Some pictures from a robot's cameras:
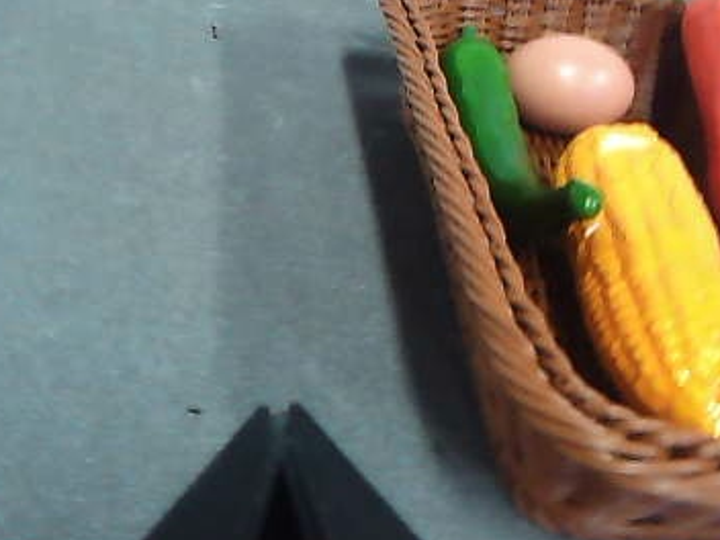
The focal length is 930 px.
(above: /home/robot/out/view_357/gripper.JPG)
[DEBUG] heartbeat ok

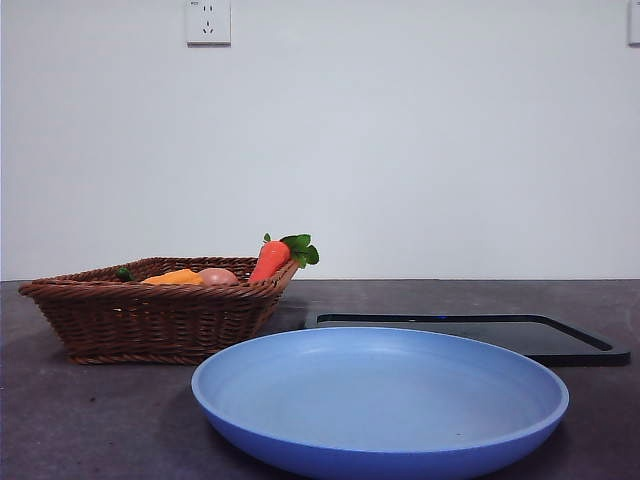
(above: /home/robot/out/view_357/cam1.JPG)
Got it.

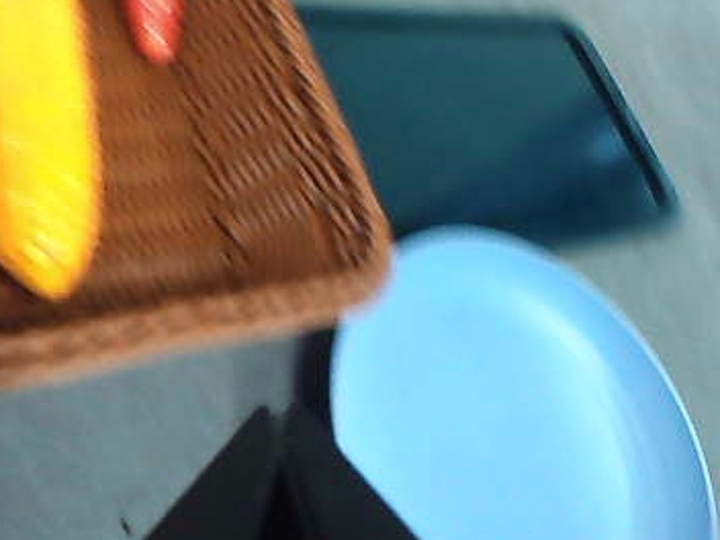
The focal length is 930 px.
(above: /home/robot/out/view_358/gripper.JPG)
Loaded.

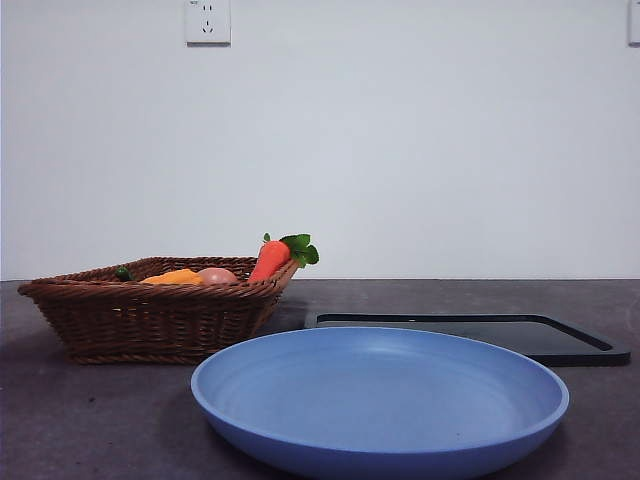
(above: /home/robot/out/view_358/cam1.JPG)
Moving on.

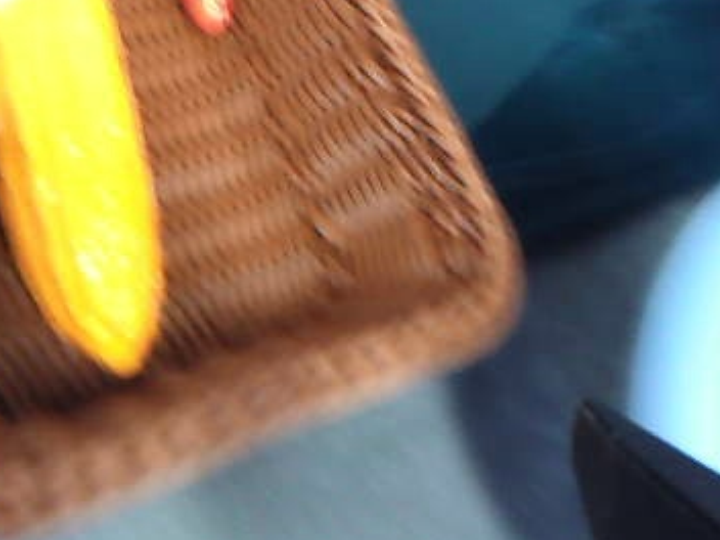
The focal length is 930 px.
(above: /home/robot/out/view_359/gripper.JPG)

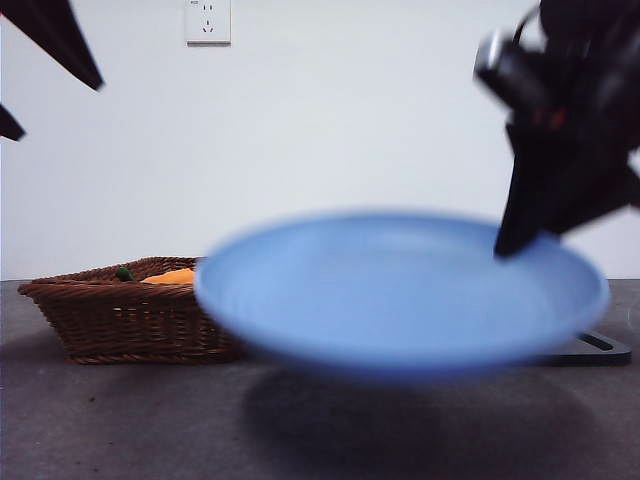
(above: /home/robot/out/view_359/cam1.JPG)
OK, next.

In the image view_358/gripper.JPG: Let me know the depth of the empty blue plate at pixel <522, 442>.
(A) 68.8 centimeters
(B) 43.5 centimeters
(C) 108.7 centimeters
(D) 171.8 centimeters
(B)
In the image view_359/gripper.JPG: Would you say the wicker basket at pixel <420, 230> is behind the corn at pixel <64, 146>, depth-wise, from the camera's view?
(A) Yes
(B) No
(A)
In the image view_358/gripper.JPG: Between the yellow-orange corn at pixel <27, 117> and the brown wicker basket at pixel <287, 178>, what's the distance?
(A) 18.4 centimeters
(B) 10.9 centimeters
(B)
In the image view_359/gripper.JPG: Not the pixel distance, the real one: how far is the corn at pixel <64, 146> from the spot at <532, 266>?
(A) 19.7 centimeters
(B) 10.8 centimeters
(A)
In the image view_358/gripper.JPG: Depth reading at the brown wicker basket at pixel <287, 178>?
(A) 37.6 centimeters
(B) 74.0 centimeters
(A)
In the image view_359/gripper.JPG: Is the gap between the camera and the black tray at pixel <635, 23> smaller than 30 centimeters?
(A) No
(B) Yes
(A)
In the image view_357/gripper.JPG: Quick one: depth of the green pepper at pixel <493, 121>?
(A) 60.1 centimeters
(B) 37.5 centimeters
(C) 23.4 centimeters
(B)
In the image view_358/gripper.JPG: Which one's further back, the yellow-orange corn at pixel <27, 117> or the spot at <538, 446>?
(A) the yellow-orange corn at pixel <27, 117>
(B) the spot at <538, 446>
(B)
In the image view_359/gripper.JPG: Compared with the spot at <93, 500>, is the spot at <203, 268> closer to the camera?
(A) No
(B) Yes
(A)
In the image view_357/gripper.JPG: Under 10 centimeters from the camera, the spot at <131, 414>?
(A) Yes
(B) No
(B)
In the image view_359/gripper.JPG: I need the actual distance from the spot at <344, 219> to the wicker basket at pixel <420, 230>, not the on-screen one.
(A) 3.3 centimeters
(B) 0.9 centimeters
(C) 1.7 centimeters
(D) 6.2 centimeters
(A)
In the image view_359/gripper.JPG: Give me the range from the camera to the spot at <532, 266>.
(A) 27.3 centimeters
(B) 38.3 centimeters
(B)
